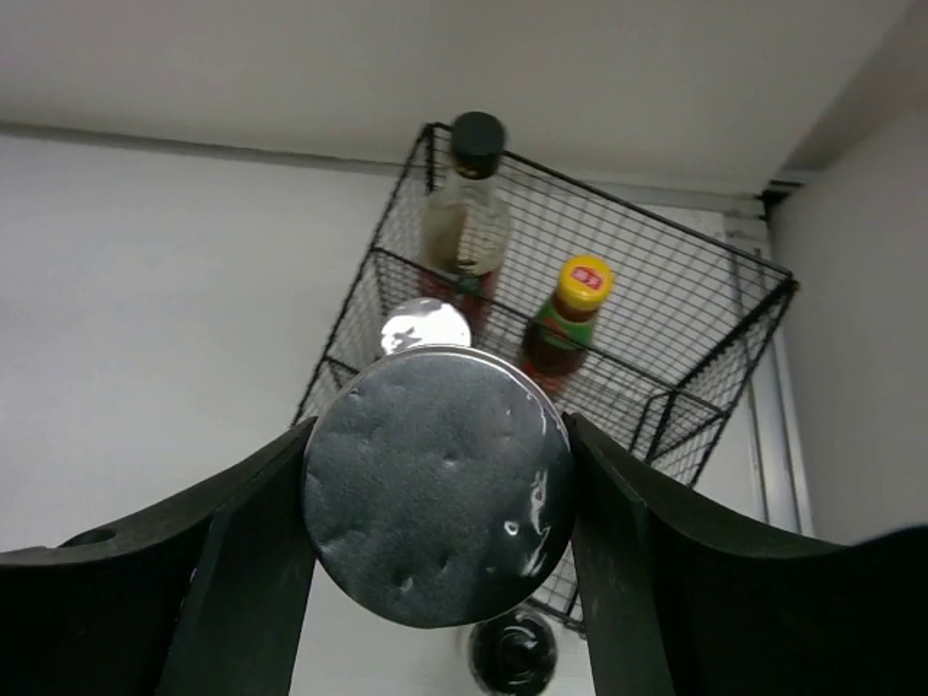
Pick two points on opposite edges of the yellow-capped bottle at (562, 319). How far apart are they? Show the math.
Physical size ≈ 3.9 cm
Edges: (541, 307), (592, 337)
Size in pixels = √((592 − 541)² + (337 − 307)²) = 59 px
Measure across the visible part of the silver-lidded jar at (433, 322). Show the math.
Physical size ≈ 5.4 cm
Edges: (381, 329), (465, 319)
Size in pixels = √((465 − 381)² + (329 − 319)²) = 85 px
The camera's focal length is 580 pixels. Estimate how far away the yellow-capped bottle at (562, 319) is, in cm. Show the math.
Distance from the camera = focal length × physical size ÷ size in pixels = 580 × 3.9 ÷ 59 = 38.3 cm
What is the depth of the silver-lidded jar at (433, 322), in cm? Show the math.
Distance from the camera = focal length × physical size ÷ size in pixels = 580 × 5.4 ÷ 85 = 36.8 cm
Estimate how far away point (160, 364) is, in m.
0.54
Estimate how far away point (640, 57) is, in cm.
51.9
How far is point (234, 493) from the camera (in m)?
0.09
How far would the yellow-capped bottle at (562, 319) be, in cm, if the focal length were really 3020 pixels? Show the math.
Distance from the camera = focal length × physical size ÷ size in pixels = 3020 × 3.9 ÷ 59 = 199.6 cm
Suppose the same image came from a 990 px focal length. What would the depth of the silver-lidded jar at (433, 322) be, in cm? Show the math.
Distance from the camera = focal length × physical size ÷ size in pixels = 990 × 5.4 ÷ 85 = 62.9 cm
